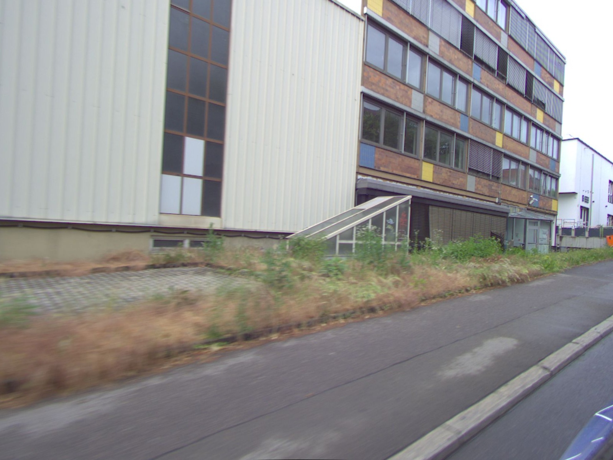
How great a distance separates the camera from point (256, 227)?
1306cm

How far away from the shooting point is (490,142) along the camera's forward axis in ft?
79.8

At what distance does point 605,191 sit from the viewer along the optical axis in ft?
146

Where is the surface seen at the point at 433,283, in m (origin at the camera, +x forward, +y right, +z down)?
(7.11, 2.36, 0.96)

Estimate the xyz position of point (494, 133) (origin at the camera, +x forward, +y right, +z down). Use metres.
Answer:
(24.92, 12.29, -6.08)

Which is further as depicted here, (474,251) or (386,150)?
(386,150)

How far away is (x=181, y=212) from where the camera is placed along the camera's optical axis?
37.3 ft

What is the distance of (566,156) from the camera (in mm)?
38464

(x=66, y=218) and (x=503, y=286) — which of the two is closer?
(x=503, y=286)

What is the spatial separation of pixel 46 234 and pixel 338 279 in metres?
7.47

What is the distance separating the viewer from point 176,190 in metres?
11.3

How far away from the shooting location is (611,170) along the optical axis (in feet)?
152

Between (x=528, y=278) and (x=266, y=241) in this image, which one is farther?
(x=266, y=241)

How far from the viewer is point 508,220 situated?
25.6m

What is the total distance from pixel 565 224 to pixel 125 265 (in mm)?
43110

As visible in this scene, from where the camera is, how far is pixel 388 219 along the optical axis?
43.4 ft

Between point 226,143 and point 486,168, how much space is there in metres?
21.3

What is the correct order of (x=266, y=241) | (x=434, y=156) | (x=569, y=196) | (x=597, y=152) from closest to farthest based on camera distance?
1. (x=266, y=241)
2. (x=434, y=156)
3. (x=569, y=196)
4. (x=597, y=152)

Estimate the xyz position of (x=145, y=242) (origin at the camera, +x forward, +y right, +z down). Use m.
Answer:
(10.77, -4.58, 0.32)

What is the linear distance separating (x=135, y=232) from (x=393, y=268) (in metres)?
7.19

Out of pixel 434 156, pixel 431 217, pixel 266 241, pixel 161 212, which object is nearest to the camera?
pixel 161 212

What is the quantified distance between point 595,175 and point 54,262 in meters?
49.8

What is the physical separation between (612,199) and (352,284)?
5398 cm
